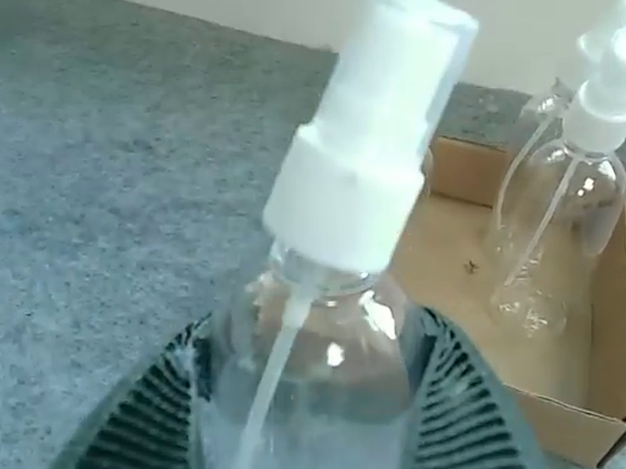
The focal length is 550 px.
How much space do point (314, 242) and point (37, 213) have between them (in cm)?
28.4

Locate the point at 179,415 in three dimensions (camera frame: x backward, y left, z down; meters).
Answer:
(-0.093, 0.022, 0.030)

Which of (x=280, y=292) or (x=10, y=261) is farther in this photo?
(x=10, y=261)

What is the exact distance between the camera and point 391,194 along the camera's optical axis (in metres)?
0.093

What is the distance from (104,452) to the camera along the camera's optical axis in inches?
3.28

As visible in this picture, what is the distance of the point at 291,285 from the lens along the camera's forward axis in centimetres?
10.2

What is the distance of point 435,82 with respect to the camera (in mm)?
85

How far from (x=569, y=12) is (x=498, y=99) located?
8.0 cm

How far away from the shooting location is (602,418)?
19.8cm

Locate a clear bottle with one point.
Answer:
(311, 390)

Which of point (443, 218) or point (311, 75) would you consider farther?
point (311, 75)

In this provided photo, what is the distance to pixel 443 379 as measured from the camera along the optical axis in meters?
0.100

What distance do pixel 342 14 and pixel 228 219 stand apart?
0.810 ft

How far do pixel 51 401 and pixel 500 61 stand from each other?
0.386 meters

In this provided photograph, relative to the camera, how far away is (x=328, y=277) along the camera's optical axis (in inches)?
3.93

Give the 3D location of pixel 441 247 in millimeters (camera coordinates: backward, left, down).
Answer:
(-313, -74, 7)

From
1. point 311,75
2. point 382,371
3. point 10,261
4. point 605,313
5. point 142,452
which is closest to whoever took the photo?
point 142,452

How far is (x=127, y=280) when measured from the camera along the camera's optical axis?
0.961ft
